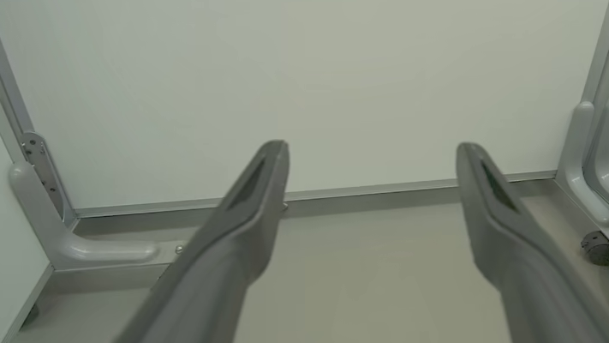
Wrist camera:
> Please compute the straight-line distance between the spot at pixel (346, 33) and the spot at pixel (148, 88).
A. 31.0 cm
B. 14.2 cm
A
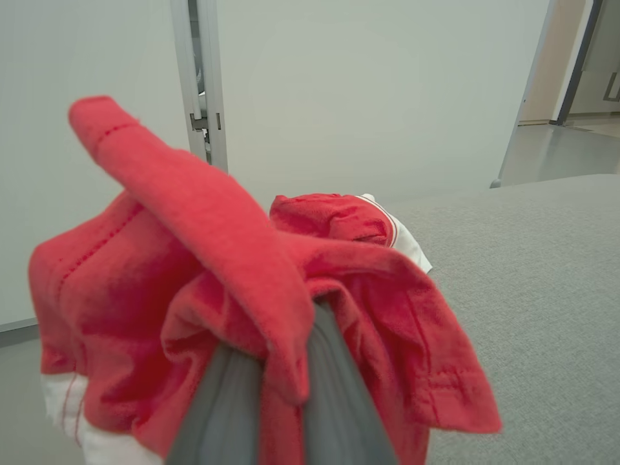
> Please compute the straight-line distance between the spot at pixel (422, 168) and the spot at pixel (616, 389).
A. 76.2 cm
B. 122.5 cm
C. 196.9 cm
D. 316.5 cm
A
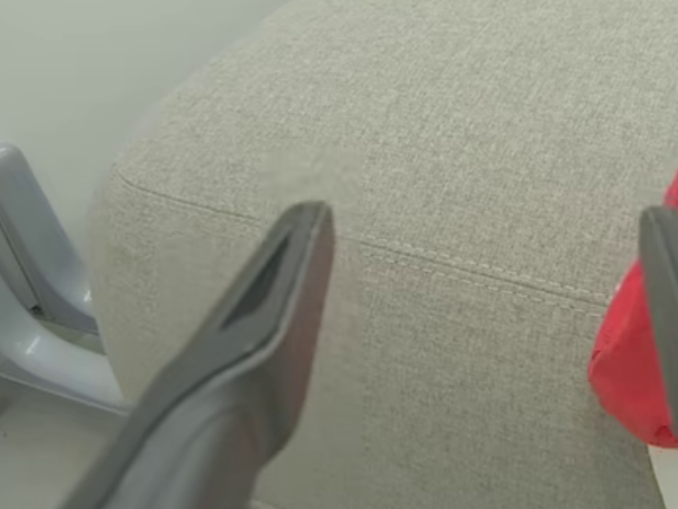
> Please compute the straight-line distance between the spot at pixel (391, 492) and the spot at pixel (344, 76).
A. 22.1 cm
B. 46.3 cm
A
